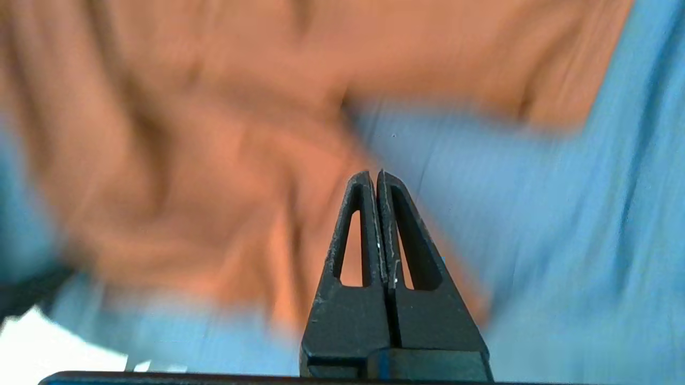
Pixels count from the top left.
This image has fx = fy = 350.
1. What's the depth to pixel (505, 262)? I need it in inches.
8.4
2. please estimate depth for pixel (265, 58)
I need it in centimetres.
22.7
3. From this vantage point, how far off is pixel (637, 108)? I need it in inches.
7.8
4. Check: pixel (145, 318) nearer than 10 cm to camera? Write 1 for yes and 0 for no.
0
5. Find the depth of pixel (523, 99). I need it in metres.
0.210
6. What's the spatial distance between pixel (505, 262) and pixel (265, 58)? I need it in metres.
0.204
